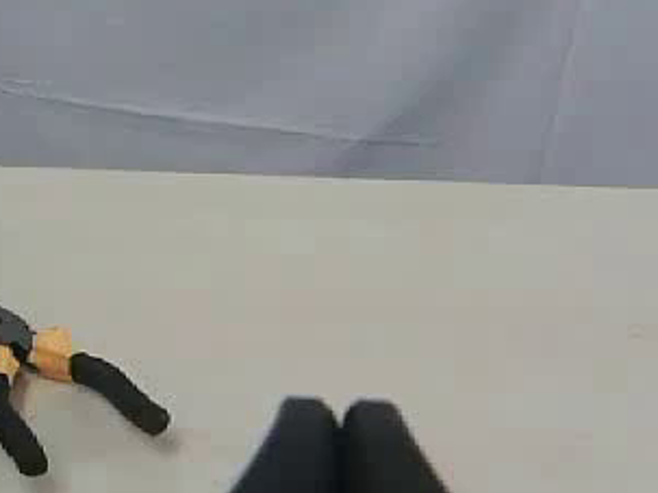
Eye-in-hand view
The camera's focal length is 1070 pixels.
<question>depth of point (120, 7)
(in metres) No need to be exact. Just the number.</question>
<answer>0.91</answer>
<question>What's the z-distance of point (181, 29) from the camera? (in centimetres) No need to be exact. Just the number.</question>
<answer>92</answer>
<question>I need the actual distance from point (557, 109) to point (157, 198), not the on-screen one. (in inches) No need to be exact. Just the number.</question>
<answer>16</answer>
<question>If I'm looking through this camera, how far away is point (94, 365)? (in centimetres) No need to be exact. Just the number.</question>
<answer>48</answer>
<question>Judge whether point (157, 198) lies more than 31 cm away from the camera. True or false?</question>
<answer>true</answer>
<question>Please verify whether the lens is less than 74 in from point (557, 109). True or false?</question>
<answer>true</answer>
